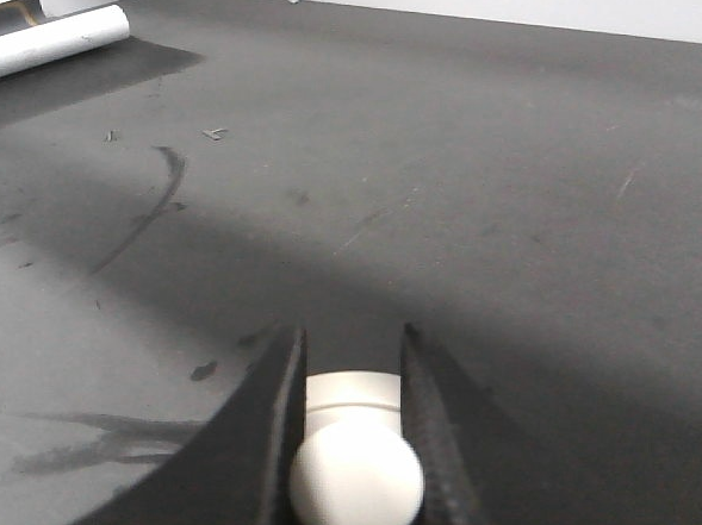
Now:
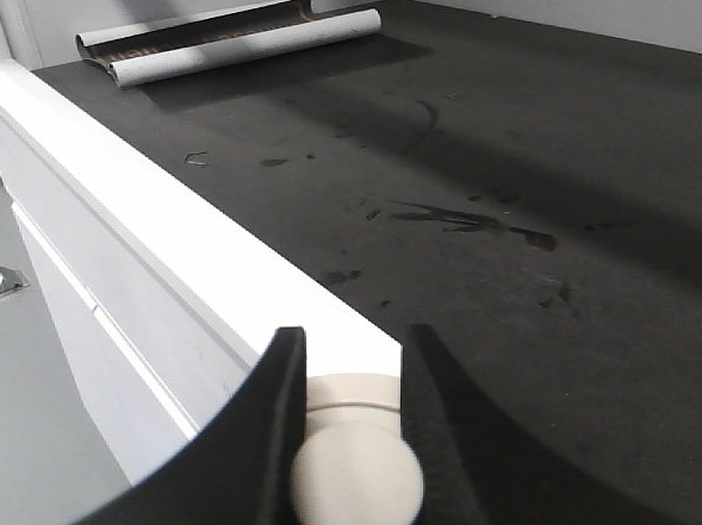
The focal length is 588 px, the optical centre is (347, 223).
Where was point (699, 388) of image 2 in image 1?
out of view
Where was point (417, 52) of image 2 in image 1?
[180, 63]
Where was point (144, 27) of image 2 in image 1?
out of view
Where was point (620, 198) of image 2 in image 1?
[464, 321]
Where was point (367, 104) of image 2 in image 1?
[72, 164]
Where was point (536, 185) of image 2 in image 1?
[323, 312]
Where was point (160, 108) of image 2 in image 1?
out of view
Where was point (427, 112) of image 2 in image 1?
[166, 169]
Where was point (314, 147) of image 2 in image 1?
out of view
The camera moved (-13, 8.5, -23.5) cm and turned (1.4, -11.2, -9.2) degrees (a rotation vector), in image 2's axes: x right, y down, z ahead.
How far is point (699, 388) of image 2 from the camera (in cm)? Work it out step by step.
In image 1: out of view, so can't triangulate
Depth: about 31.7 cm
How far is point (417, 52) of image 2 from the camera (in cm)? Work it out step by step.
In image 1: (180, 63)
Lens distortion: small
Corrected for the turn = (180, 63) rotated by (-1.4, 11.2, 9.2) degrees = (325, 68)
Parallax in x = 325 - 417 = -92 px
Pixels from centre = 325 - 347 = -22 px
Depth = (focal length * move right - pixels from centre * move ahead) / parallax = (588 * (-13) - (-22) * (-23.5)) / (-92) = (-7644 - 517) / (-92) = -8161 / (-92) = 88.7 cm
